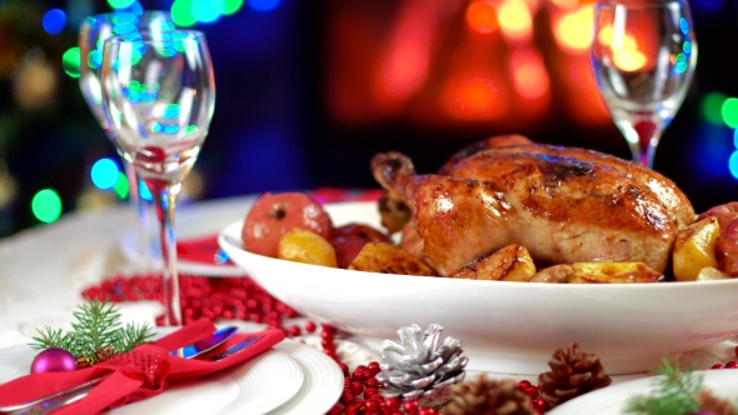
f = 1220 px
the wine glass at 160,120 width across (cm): 7
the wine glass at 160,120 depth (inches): 33
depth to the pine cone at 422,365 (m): 0.71
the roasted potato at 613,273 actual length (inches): 2
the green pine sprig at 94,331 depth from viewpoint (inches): 31
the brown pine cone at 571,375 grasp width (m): 0.04
